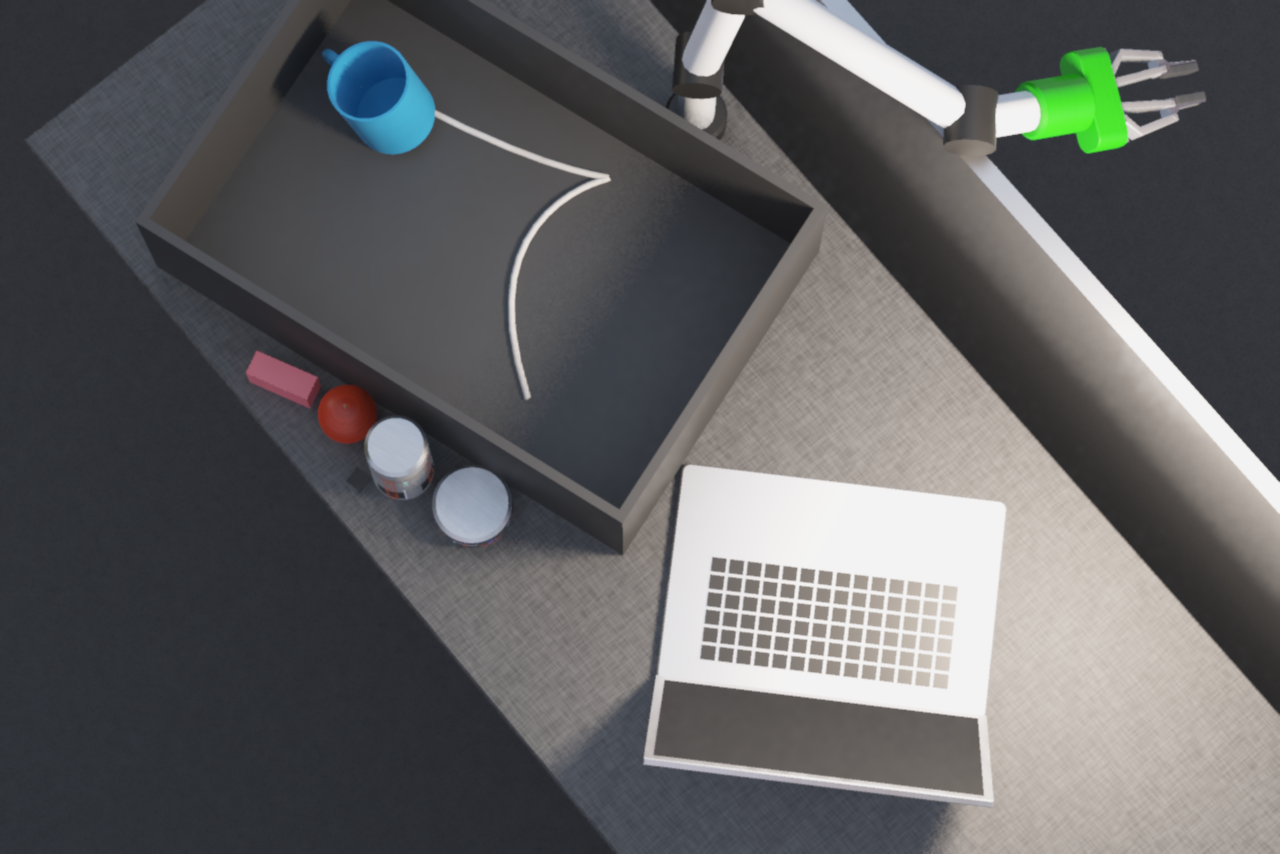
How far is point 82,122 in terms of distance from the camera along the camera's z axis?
3780 mm

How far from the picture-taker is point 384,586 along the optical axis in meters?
4.481

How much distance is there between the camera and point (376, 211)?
3754 millimetres

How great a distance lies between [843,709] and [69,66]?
163.7 cm

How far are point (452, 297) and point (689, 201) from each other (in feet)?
0.918

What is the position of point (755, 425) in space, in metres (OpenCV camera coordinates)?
(0.124, -0.002, 3.703)

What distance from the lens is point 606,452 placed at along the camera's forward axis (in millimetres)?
3693

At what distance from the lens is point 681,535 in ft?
12.018

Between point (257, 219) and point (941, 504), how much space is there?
2.642 ft

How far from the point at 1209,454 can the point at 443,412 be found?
77.7 cm

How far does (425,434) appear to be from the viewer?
12.140ft

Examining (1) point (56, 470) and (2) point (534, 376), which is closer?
(2) point (534, 376)

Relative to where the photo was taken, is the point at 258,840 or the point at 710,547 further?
the point at 258,840

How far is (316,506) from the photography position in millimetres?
4505

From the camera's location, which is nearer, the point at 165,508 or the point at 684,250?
the point at 684,250

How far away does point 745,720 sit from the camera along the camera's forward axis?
11.611 feet

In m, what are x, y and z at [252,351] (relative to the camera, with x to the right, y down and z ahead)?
(-0.419, -0.082, 3.721)
